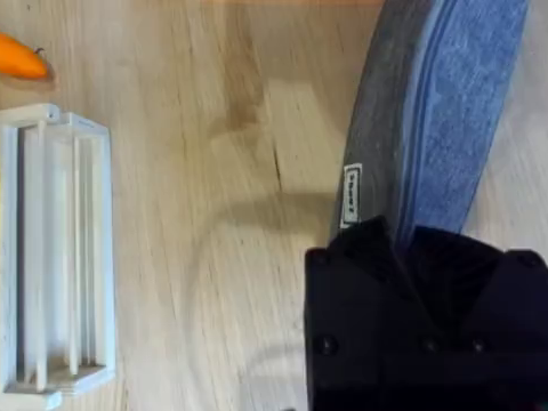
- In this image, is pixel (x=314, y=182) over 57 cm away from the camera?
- no
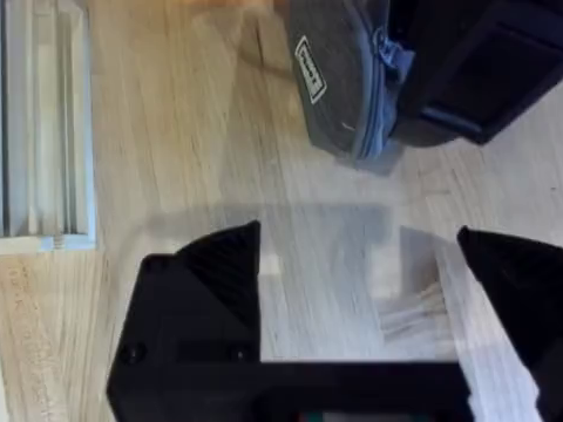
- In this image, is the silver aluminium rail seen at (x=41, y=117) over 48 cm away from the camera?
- no
